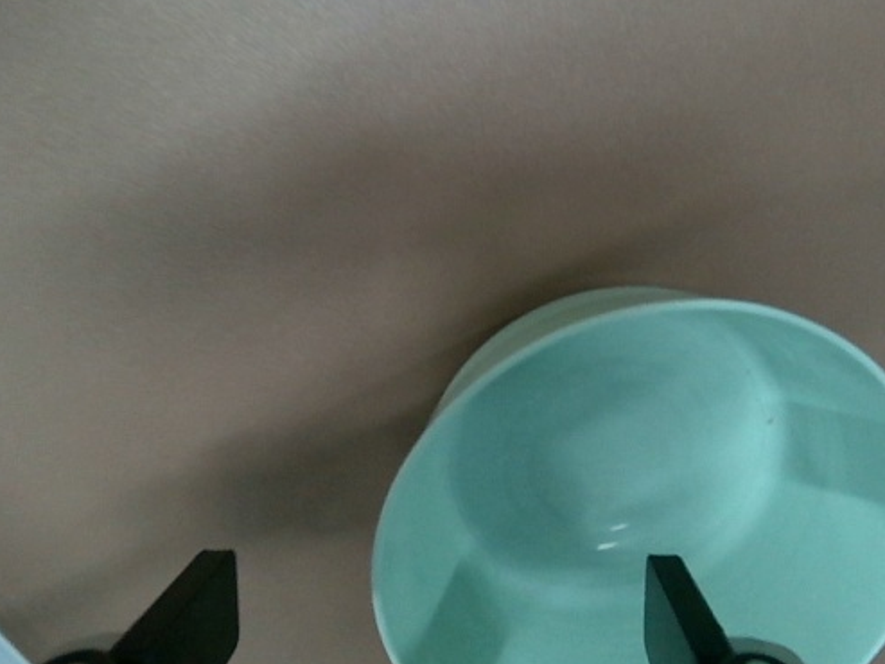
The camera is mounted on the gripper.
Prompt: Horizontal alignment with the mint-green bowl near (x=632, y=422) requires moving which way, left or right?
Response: Easy: right.

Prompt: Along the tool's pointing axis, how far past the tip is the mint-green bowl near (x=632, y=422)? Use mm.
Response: Looks like 25 mm.

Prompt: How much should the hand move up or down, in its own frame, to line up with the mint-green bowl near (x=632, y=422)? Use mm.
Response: The gripper should go 28 mm up.

